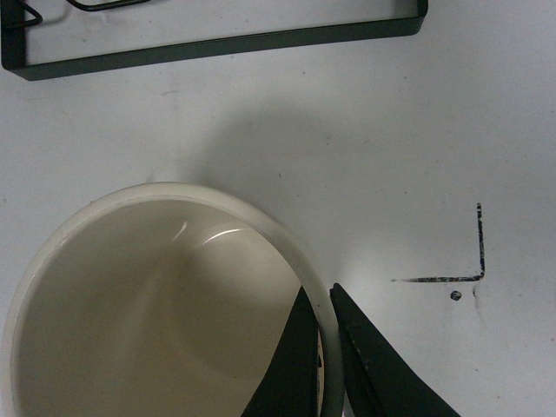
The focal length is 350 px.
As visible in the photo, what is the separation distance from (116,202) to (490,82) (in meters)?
0.17

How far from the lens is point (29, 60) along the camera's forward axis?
0.20 metres

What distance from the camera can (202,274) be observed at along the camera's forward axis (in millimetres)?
158

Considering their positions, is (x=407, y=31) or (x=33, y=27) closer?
(x=407, y=31)

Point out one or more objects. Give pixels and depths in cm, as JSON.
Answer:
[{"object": "cup", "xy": [156, 304], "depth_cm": 14.8}]

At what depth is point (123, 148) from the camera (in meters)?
0.19

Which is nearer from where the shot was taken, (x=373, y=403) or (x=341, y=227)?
(x=373, y=403)

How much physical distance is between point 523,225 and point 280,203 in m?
0.11

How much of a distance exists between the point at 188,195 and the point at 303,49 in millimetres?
131

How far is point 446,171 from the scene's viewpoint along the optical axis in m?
0.16

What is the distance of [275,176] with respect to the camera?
0.579 feet

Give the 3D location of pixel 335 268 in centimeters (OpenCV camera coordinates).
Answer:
(2.8, 2.7, 16.9)

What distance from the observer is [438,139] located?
0.544ft

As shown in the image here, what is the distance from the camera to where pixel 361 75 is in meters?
0.17

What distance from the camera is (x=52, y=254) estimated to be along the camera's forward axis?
0.295 ft

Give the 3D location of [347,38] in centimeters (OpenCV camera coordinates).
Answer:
(3.5, -8.9, 17.5)

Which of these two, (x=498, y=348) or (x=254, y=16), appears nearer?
(x=498, y=348)

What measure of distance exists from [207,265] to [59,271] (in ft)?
0.23
